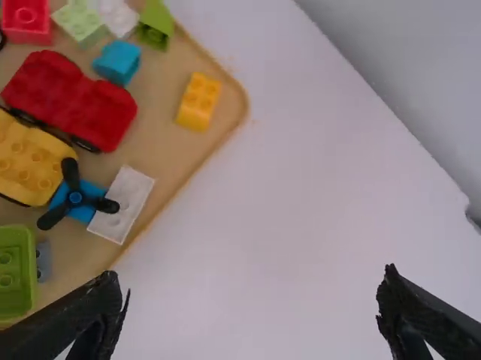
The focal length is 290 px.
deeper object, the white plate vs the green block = The white plate.
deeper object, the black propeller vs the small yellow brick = The small yellow brick.
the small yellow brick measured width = 3.3 cm.
